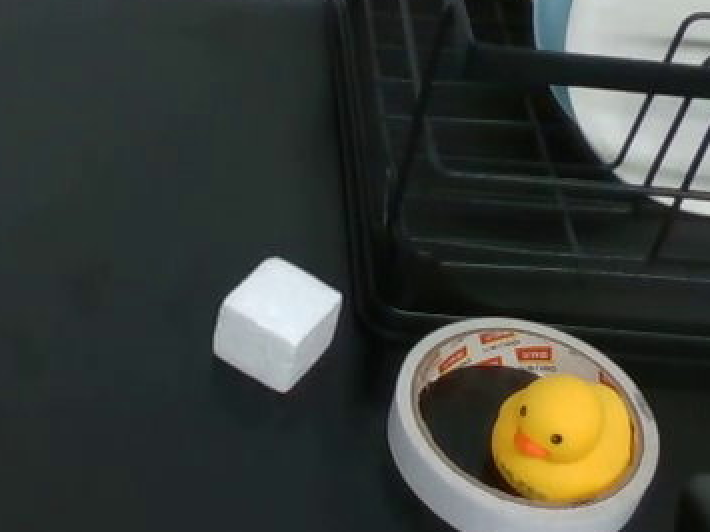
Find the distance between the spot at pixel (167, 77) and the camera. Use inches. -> ~24.0 inches
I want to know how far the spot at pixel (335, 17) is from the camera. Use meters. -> ~0.666 meters
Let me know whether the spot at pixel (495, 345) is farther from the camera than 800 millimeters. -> nope
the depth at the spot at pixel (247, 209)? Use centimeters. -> ~53.9 centimeters
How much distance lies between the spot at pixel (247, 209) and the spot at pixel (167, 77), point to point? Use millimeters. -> ~110 millimeters
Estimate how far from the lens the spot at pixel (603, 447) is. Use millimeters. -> ~430 millimeters
